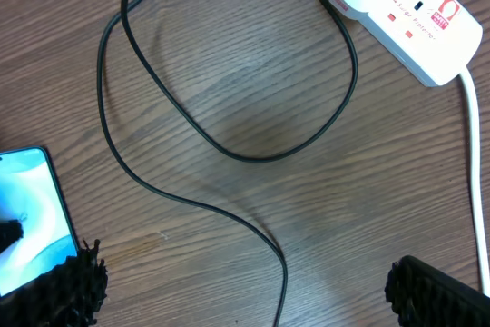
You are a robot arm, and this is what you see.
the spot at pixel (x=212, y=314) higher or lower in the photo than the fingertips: lower
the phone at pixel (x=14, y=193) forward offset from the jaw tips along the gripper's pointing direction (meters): 0.20
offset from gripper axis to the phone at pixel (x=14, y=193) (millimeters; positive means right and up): [-259, -90]
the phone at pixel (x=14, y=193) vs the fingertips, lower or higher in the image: higher
